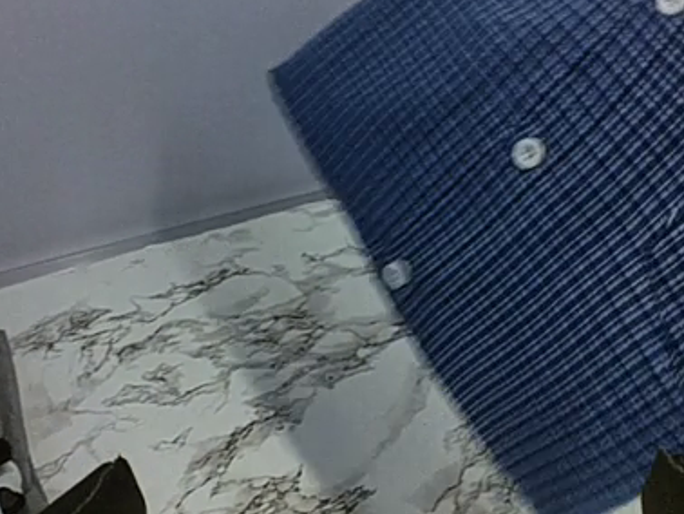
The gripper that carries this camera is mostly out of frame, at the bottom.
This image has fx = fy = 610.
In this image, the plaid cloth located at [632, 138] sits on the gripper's right.
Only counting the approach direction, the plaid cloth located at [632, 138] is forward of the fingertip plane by 13.1 cm.
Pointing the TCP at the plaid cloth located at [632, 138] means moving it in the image up.
